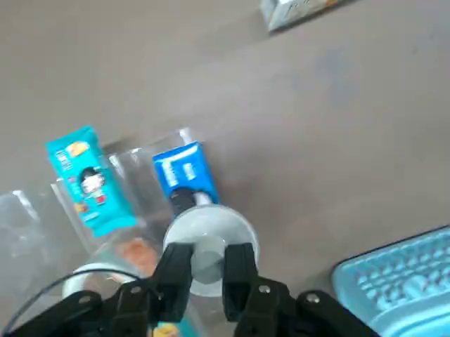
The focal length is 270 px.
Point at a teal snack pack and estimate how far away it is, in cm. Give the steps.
Pixel: (77, 158)
Endpoints: (66, 135), (112, 230)
Span in pixels = √((112 - 66)² + (230 - 135)²) = 106 px
Real span ≈ 11.9 cm
Depth = focal length × real span / span in pixels = 270 × 11.9 / 106 = 30.3 cm
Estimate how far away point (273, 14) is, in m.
0.345
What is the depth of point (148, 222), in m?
0.436
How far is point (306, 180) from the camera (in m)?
0.428
